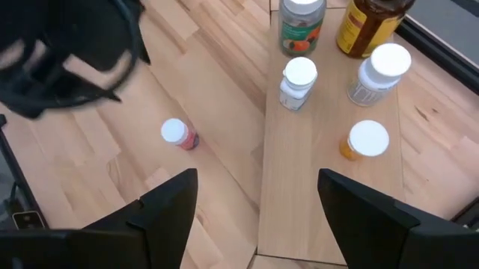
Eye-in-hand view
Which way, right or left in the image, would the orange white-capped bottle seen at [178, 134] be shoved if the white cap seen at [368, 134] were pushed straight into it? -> left
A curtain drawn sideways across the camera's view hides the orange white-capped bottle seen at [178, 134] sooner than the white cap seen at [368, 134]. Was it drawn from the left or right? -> left
